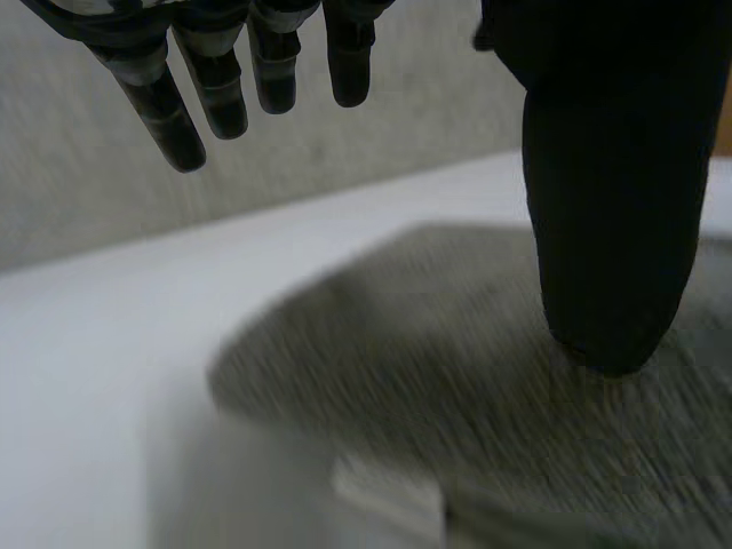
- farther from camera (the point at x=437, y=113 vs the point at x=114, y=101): the point at x=437, y=113
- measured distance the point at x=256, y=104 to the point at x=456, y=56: 37.4 cm
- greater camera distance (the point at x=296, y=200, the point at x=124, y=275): the point at x=296, y=200
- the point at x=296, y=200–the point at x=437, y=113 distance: 30.3 cm
